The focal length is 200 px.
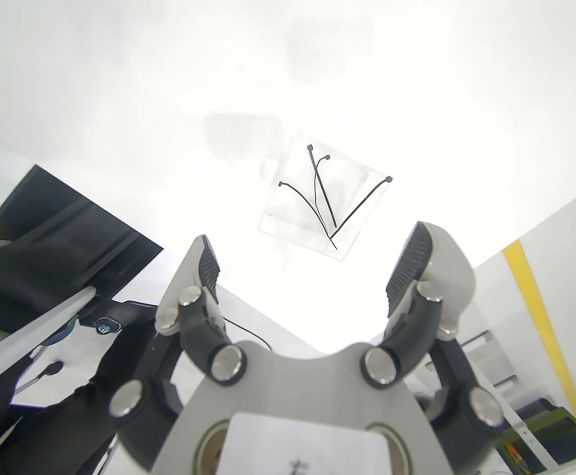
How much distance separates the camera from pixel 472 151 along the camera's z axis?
0.218 metres

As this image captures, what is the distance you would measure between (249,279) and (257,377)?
20.5cm

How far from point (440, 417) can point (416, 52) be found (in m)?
0.247

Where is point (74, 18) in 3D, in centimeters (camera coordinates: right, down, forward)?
(-17.2, -15.1, 14.6)

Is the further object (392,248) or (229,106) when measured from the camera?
(392,248)

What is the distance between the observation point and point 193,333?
69 mm

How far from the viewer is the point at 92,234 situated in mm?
510

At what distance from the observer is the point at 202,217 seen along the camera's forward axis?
8.41 inches

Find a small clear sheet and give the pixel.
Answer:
[288,224]

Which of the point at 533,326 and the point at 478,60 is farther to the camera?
the point at 533,326

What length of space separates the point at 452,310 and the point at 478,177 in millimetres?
227

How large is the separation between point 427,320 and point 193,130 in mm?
217

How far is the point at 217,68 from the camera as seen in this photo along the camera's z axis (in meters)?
0.167

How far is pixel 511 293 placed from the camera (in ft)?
4.170

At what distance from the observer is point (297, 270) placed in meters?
0.252

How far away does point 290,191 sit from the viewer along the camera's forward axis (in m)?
0.214

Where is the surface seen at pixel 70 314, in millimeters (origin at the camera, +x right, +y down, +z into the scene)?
(-552, 217, 471)

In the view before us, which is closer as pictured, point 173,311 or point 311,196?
point 173,311
